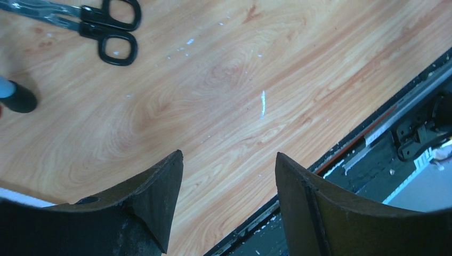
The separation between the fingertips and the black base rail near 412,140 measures 0.368 m.
